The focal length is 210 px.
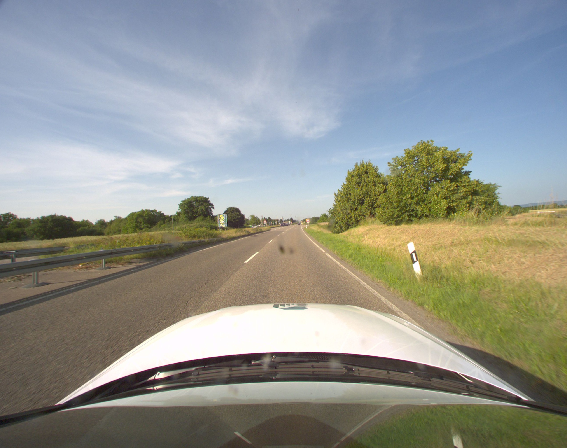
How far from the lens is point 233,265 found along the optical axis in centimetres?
779

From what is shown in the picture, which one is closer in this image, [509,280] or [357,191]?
[509,280]

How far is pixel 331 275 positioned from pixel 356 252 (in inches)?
125

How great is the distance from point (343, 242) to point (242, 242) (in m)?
8.03

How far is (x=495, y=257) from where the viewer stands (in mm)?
4948

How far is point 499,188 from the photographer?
60674 mm

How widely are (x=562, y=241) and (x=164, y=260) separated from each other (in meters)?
11.8

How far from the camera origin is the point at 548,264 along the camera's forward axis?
12.8 feet

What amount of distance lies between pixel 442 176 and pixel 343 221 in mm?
13710

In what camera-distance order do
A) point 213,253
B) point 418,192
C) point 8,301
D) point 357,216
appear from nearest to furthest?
1. point 8,301
2. point 213,253
3. point 418,192
4. point 357,216

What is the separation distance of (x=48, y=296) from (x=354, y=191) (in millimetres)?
25122

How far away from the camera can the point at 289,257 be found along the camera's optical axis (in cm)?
933

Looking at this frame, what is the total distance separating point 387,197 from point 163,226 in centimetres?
8316

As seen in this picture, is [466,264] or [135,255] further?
[135,255]

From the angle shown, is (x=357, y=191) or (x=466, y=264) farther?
(x=357, y=191)

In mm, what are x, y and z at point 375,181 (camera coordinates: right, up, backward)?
(10352, 4793, -24988)

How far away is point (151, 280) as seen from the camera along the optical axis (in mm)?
5762

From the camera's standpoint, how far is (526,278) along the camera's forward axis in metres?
3.66

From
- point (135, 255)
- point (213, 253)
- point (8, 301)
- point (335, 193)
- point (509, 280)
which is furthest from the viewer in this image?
point (335, 193)

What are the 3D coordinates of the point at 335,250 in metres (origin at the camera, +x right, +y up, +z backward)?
(2.40, -1.40, -10.72)

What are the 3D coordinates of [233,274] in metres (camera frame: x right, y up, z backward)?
(-1.62, -1.53, -6.32)

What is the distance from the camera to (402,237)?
391 inches

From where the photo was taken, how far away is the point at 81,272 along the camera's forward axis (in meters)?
7.07
